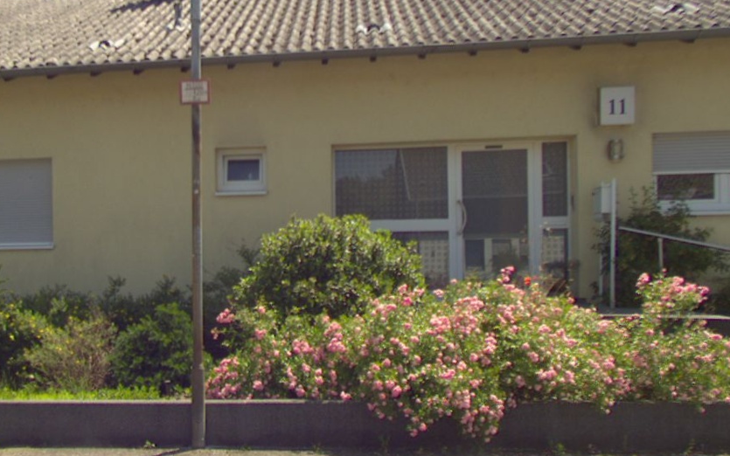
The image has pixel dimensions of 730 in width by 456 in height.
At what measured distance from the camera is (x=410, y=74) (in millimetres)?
11407

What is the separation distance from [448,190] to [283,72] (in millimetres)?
2594

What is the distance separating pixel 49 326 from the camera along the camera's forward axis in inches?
350

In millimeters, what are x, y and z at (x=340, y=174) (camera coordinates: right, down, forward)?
(-356, -688, 11794)

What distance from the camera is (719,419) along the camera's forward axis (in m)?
7.54

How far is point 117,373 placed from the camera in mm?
8130

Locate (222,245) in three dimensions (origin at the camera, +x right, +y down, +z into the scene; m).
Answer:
(-1.85, 0.21, 11.24)

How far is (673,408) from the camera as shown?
753 centimetres

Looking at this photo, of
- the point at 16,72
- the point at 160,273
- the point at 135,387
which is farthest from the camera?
the point at 160,273

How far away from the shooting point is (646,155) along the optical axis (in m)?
11.4

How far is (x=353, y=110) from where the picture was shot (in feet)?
37.3

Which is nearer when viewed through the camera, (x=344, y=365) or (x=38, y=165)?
(x=344, y=365)

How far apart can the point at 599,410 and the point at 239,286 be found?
416 cm

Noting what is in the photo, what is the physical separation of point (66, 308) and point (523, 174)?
6074 millimetres

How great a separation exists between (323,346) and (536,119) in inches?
199

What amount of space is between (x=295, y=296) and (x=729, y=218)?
5.79 m

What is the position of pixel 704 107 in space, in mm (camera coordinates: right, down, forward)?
(3883, -1371, 11473)

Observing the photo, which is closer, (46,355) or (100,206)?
(46,355)

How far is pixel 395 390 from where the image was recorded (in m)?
7.19

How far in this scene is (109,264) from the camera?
1120cm

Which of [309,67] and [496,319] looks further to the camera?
[309,67]

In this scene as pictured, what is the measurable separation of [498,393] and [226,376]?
7.57 feet

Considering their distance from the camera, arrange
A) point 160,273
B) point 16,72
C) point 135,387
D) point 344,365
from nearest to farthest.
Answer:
point 344,365, point 135,387, point 16,72, point 160,273
